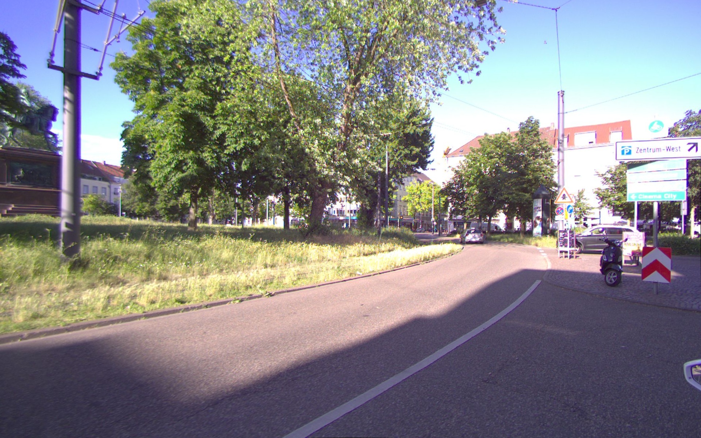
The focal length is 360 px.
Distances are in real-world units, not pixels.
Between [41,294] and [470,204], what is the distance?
173 ft

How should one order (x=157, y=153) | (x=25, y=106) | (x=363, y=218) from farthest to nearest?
(x=363, y=218) → (x=157, y=153) → (x=25, y=106)

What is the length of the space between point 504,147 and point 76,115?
38377mm

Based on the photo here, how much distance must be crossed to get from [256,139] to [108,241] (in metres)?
12.7

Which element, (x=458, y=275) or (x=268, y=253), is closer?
(x=458, y=275)

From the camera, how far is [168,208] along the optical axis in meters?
77.9

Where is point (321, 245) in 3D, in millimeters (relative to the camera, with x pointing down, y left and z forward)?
(1074, 1508, 17014)

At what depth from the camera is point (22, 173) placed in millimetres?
29517

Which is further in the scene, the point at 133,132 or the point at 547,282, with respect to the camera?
the point at 133,132

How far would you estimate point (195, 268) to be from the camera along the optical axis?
10831mm

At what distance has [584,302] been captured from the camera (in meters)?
6.87

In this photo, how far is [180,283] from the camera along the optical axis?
28.2ft

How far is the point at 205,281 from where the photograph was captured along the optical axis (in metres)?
8.69

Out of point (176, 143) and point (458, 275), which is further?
point (176, 143)

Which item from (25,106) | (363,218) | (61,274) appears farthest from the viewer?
(363,218)

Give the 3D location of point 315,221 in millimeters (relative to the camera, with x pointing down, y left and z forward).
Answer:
(3, 2190, 21154)

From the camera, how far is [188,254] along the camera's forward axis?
11.9m

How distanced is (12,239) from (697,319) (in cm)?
1580

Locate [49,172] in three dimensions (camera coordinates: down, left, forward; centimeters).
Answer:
(-405, 2628, 3108)

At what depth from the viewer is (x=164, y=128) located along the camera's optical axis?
19740 millimetres

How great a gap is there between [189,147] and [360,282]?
15701 millimetres

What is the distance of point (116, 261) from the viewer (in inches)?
397

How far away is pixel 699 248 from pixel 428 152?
114 ft
